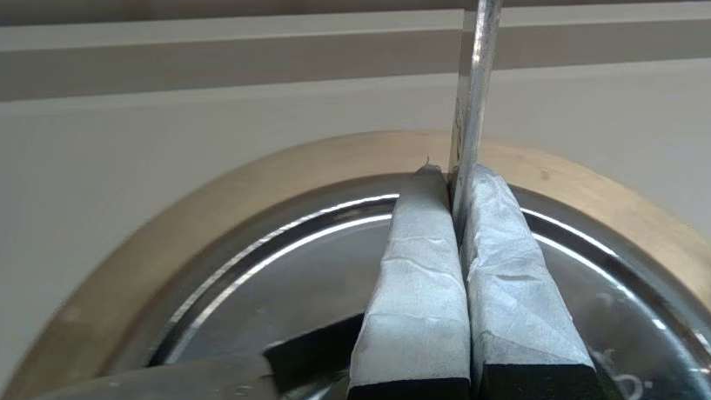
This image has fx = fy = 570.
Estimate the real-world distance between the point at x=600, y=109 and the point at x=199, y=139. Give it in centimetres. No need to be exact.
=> Approximately 22cm.
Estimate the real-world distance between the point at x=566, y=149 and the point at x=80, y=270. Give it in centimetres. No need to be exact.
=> Approximately 24cm.
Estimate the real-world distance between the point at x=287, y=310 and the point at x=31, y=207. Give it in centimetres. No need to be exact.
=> Approximately 12cm.
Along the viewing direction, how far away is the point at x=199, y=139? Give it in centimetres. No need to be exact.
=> Approximately 28cm.
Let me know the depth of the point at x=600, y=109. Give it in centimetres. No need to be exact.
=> Approximately 31cm.
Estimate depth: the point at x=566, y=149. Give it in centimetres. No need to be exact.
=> Approximately 29cm.
